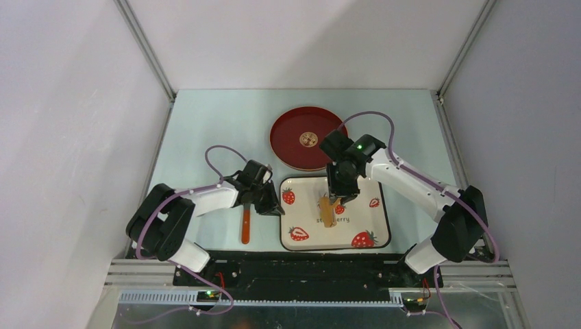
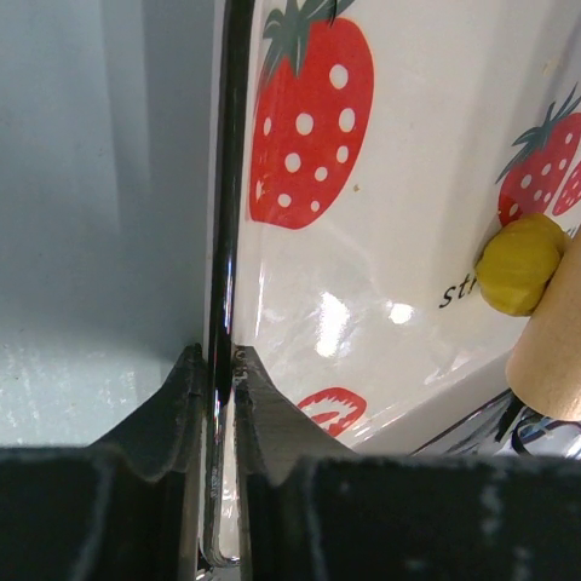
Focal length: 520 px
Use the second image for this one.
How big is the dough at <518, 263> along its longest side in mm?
41 mm
